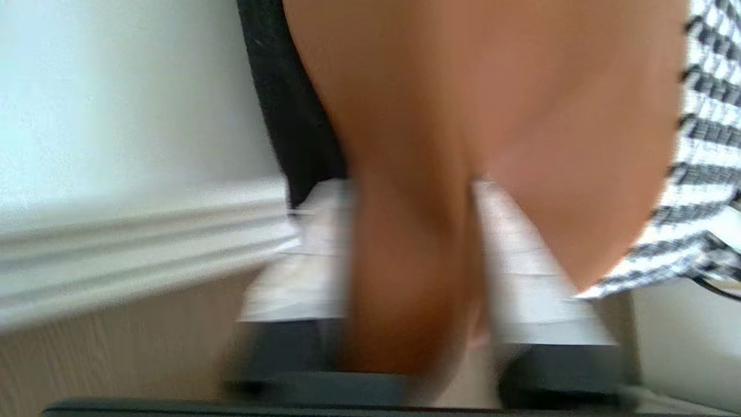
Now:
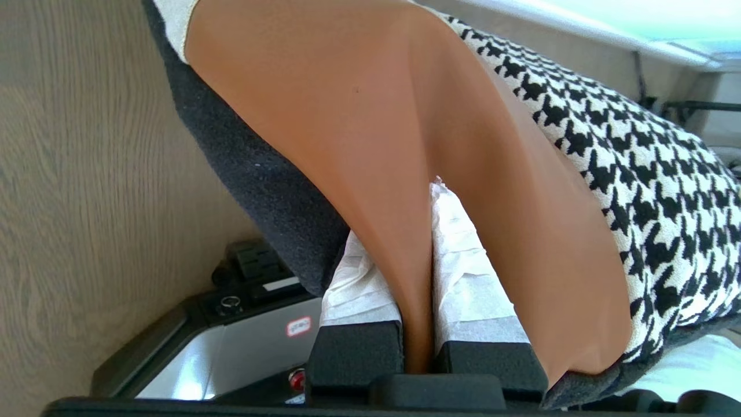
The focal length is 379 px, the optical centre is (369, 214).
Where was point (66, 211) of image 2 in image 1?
out of view
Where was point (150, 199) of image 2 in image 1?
out of view
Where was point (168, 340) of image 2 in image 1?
out of view
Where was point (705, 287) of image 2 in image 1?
out of view
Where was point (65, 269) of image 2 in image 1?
out of view
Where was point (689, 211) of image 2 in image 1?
out of view
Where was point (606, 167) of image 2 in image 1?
out of view
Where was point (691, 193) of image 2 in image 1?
out of view
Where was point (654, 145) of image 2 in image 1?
out of view
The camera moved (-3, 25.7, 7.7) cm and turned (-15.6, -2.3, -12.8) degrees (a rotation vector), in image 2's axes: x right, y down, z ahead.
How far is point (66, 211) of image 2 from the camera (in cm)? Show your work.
In image 1: out of view, so can't triangulate
Depth ≈ 48.0 cm
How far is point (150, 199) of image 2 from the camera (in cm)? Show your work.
In image 1: out of view, so can't triangulate
Depth ≈ 53.0 cm
